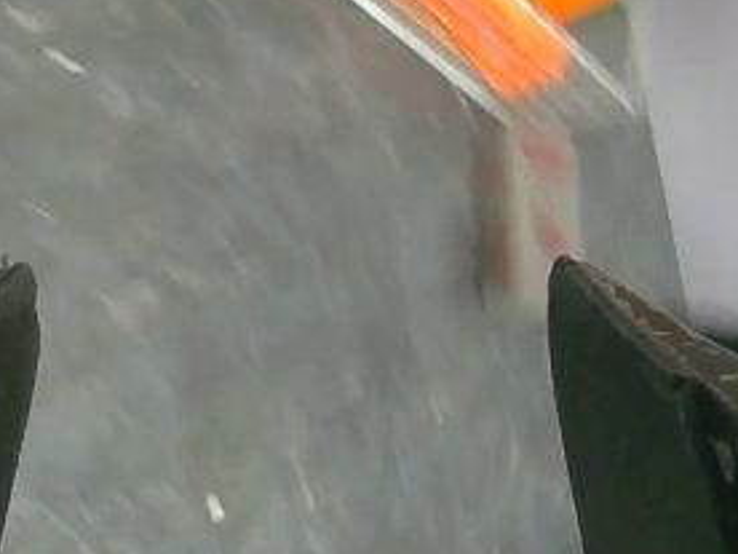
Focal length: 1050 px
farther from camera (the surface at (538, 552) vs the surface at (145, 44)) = the surface at (538, 552)
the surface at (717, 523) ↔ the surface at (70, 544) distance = 0.362 metres
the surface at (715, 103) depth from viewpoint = 0.790 metres
